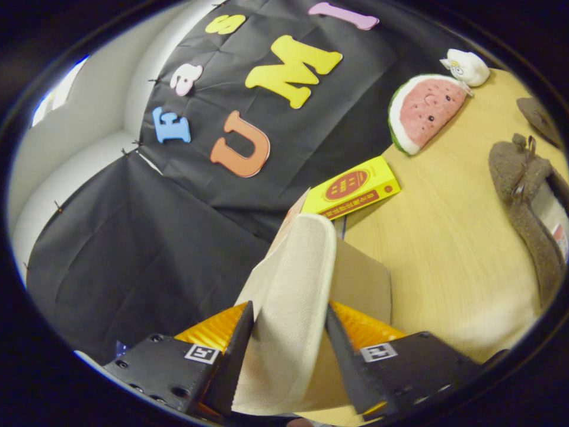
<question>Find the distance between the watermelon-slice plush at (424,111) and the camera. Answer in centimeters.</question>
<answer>Looks like 28.6 cm.</answer>
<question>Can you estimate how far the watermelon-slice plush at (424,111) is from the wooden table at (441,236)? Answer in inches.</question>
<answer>Roughly 13.3 in.</answer>
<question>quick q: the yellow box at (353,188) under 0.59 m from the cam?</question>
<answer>yes</answer>
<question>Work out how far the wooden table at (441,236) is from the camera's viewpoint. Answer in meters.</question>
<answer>Estimated at 0.211 m.</answer>
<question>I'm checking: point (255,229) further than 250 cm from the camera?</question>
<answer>no</answer>
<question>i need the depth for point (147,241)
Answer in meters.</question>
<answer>Looks like 0.845 m.</answer>
